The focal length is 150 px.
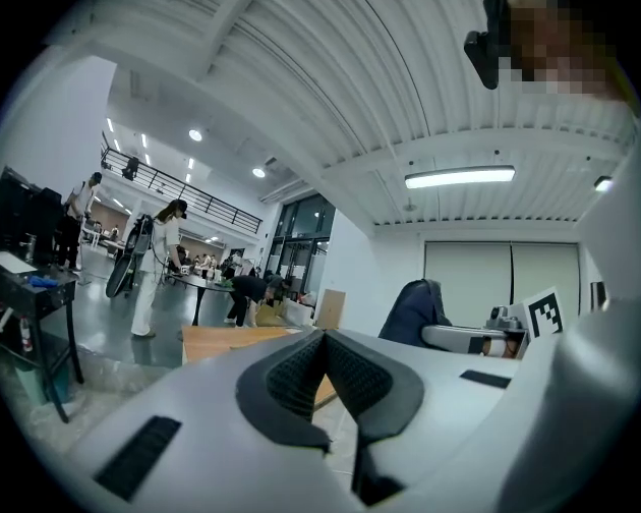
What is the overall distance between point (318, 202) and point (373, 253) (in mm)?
3458

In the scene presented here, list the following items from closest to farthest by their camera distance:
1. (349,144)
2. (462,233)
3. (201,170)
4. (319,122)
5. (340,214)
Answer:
(319,122) < (349,144) < (462,233) < (340,214) < (201,170)

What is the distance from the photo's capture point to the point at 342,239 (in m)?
4.189

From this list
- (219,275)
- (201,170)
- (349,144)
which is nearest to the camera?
(349,144)

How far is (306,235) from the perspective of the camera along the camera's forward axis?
553.1 centimetres

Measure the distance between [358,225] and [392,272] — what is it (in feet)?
4.144

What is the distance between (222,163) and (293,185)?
3401 millimetres

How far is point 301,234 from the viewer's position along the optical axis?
5.715 metres

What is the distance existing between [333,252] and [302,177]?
2.534m

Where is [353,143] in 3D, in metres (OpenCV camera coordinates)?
(0.387, -1.356, 1.555)

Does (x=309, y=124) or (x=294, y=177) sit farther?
(x=294, y=177)

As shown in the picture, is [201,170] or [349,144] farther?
[201,170]

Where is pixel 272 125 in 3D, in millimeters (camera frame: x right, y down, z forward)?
(-546, -1452, 1357)

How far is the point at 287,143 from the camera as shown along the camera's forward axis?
1.539 meters

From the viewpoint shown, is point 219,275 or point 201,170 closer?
point 219,275

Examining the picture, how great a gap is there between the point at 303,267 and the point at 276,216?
3253 mm

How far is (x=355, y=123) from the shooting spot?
1288 mm

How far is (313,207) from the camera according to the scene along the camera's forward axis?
6027 millimetres

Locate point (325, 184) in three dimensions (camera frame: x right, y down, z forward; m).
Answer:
(0.064, -1.055, 2.124)

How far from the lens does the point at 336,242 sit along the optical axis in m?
4.295

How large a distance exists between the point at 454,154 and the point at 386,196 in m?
1.346

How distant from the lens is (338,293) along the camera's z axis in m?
3.744

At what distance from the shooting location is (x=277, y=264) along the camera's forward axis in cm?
628.1
